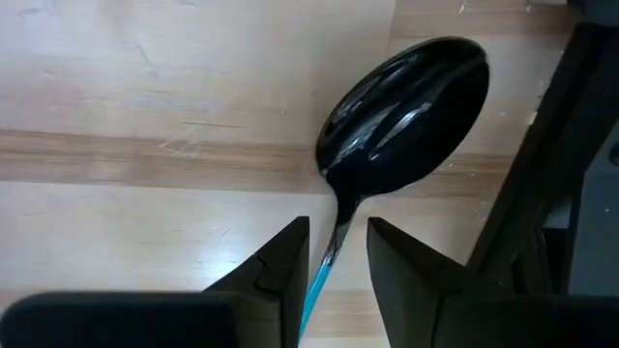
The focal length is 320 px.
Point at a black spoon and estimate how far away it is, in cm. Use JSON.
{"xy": [406, 111], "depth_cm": 8.5}
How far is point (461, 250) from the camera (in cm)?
14.3
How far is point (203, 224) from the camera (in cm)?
12.6
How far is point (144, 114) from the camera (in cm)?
10.2
